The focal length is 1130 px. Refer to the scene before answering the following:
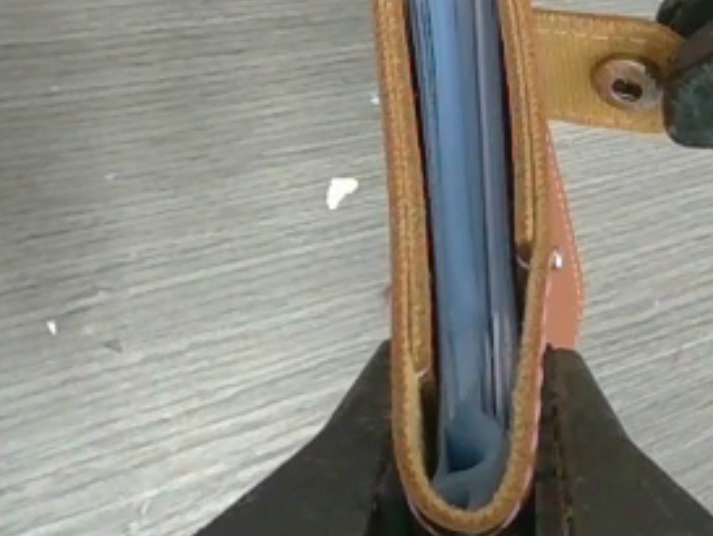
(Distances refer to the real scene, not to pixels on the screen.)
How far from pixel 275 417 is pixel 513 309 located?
0.197 meters

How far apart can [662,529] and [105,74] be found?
210 millimetres

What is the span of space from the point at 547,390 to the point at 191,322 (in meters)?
0.172

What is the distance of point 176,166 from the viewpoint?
0.278 meters

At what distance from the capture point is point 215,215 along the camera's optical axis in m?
0.285

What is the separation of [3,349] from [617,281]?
0.195m

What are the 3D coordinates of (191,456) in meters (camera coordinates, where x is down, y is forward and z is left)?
(0.046, 0.285, 0.039)

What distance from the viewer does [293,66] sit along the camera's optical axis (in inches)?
11.57

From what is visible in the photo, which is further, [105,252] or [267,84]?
[267,84]

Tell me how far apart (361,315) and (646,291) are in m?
0.115

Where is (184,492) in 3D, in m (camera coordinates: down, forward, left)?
(0.055, 0.285, 0.041)

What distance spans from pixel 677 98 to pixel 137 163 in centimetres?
15.9

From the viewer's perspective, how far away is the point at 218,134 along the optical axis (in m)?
0.284

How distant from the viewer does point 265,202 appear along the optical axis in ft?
0.957

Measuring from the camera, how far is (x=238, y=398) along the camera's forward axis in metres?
0.292

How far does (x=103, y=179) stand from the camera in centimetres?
26.9

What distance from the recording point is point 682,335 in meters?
0.386

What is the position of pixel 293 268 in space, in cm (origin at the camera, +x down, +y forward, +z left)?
(0.0, 29.8, 1.5)

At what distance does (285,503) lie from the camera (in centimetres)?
9.5
